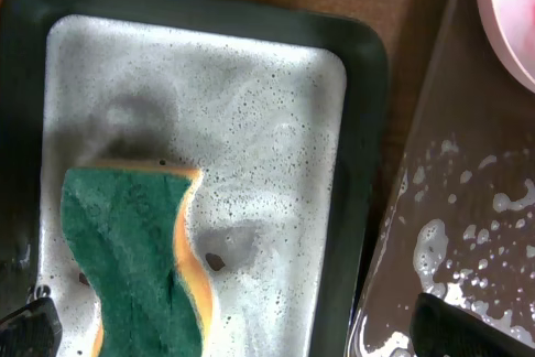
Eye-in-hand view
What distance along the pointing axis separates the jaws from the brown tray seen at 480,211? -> 14.6 centimeters.
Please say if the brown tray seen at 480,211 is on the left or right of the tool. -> Right.
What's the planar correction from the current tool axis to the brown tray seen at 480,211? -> 17.0 centimeters right / 5.1 centimeters down.
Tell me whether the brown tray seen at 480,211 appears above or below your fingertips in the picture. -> Above.
